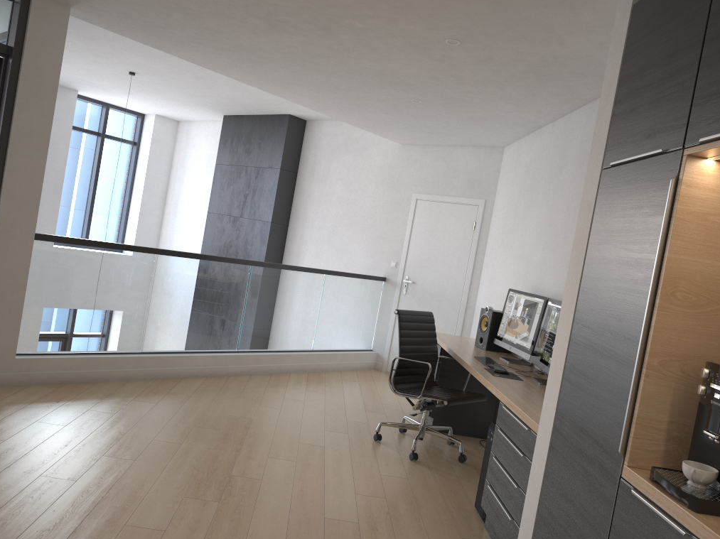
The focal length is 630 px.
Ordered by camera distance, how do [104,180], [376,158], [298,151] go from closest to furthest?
[376,158], [298,151], [104,180]

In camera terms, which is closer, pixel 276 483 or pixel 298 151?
pixel 276 483

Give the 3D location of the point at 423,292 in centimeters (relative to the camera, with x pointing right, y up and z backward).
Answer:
(72, -26, -715)

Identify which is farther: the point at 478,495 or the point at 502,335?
the point at 502,335

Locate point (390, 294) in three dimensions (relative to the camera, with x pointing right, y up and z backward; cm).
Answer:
(36, -29, -746)

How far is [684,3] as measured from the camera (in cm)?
220

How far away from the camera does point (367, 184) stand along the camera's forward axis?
7.87 metres

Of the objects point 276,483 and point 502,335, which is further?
point 502,335

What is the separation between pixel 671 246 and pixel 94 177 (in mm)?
9930

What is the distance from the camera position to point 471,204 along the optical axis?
6.84 metres

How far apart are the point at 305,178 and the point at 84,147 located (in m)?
4.12

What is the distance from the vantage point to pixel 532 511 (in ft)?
9.00

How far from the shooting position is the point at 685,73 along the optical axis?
6.91 feet

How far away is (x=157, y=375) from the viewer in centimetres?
534

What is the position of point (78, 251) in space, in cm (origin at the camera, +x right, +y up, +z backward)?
(-214, 14, -479)

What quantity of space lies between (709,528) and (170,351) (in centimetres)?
467

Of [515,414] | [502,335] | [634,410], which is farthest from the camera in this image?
[502,335]

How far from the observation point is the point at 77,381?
483cm

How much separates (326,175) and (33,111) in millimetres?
4421

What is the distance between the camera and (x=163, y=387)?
5131 mm

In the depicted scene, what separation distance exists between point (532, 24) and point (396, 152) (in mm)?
4346

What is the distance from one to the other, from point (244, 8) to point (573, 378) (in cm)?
283

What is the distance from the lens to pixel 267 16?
387 cm
